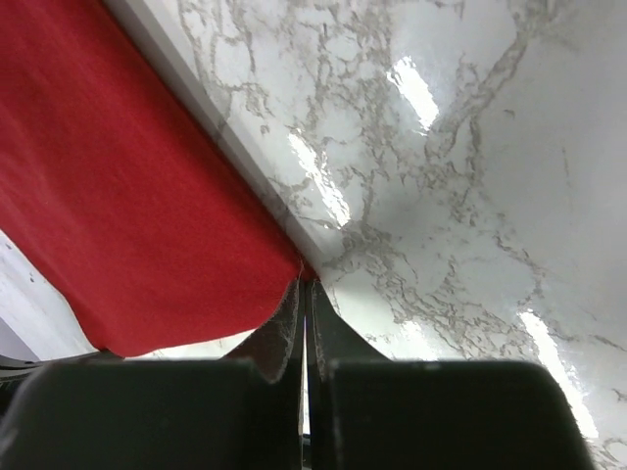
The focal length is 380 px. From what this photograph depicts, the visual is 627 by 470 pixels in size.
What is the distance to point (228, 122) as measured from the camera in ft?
0.447

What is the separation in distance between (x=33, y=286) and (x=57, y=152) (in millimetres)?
298

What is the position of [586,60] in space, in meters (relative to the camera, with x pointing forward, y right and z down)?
(0.076, 0.055, -0.035)

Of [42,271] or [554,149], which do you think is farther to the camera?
[42,271]

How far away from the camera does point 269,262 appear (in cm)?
15.5

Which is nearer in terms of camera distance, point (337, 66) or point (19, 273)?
point (337, 66)

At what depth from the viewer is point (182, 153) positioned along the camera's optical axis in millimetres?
143

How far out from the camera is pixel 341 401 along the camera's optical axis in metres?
0.034

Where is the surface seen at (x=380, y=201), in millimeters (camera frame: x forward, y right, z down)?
(120, 22, -11)

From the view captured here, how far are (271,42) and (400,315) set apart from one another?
10.2cm

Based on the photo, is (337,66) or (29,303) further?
(29,303)

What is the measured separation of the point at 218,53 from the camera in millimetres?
122

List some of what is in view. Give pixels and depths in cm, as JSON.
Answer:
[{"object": "cloth", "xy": [127, 196], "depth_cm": 17.7}]

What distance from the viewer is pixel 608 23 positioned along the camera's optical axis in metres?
0.072

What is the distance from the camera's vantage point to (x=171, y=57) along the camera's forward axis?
133 mm

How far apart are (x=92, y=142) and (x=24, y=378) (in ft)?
0.807

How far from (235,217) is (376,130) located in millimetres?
67

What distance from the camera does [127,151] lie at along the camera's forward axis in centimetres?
15.9
